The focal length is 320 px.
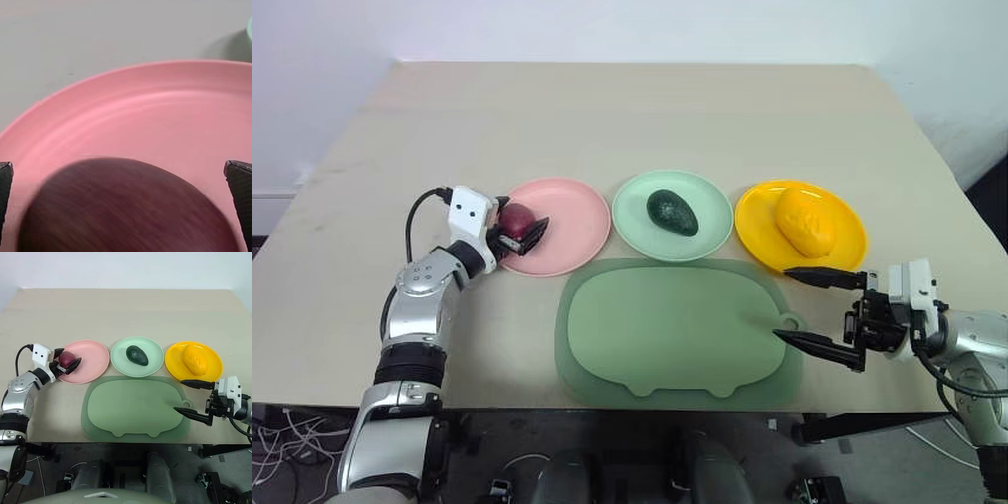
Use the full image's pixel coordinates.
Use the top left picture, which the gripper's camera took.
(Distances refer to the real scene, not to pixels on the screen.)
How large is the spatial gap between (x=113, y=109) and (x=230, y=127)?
0.064 metres

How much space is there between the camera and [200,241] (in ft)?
0.263

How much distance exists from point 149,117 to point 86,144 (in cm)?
4.1

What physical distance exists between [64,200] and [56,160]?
71 millimetres

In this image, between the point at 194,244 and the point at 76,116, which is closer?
the point at 194,244

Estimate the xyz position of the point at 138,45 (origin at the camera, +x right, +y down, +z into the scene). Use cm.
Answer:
(1.0, -6.8, 27.5)

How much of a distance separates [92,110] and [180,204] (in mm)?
101

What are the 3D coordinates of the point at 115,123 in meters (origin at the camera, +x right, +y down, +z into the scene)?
(-0.006, -0.001, 0.178)

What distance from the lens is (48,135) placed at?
0.160m

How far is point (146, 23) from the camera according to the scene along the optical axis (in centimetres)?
31.6

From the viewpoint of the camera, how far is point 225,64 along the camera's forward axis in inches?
7.49

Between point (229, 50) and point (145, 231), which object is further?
point (229, 50)

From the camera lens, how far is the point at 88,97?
177 millimetres

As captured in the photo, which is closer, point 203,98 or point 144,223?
point 144,223

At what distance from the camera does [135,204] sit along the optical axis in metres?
0.081

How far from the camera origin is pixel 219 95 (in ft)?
0.623

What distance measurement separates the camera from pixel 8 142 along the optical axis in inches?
5.84
